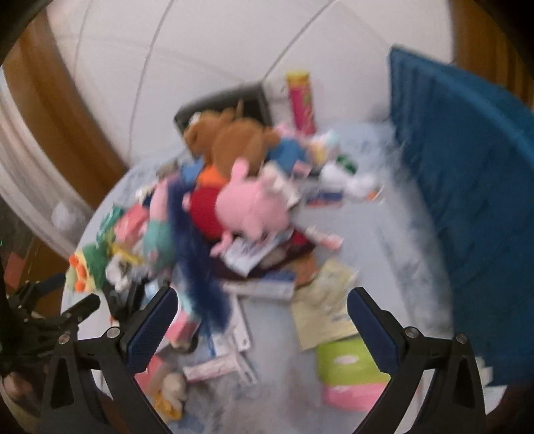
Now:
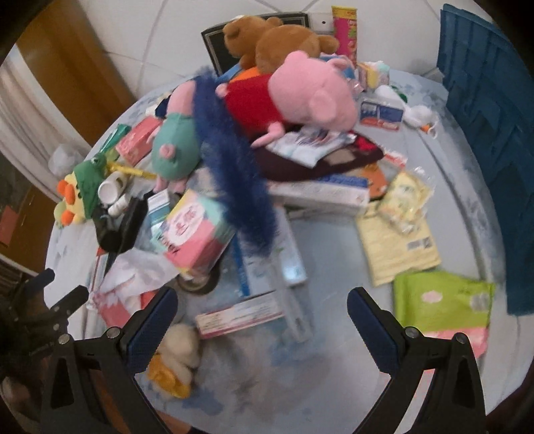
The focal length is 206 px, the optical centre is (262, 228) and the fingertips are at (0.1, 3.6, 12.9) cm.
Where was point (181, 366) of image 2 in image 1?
[175, 399]
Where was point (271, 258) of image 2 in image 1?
[228, 332]
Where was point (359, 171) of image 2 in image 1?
[293, 264]
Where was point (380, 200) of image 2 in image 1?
[309, 286]
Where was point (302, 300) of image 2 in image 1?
[249, 360]
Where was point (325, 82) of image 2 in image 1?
[252, 207]
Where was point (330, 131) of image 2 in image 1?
[269, 233]
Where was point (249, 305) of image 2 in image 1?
[216, 362]
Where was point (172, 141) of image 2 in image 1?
[156, 244]
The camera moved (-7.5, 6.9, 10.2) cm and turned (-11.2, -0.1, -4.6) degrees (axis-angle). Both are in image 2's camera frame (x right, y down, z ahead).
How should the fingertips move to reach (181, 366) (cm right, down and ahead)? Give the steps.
In image 1: (175, 399)
Lens distortion: too large to triangulate
Estimated depth ≈ 17.3 cm
Right of the camera ≈ -8.7 cm
Down from the camera ≈ 14.9 cm
Offset = (right, down, depth) - fingertips = (-8.7, 14.9, 17.3) - (0.1, 3.6, 12.9) = (-8.8, 11.3, 4.4) cm
Would the fingertips close on that exact spot? no
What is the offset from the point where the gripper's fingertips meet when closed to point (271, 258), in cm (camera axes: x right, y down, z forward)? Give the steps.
In image 1: (228, 332)
Lens distortion: too large to triangulate
Estimated depth ≈ 22.1 cm
Right of the camera = (x - centre x) * depth / focal length = (271 - 262) * 22.1 / 206 = 1.0 cm
Down from the camera = (y - centre y) * depth / focal length = (258 - 228) * 22.1 / 206 = 3.2 cm
Offset = (right, down, depth) - fingertips = (1.0, 3.2, 22.1) - (0.1, 3.6, 12.9) = (0.9, -0.4, 9.2) cm
Would the fingertips close on that exact spot? no
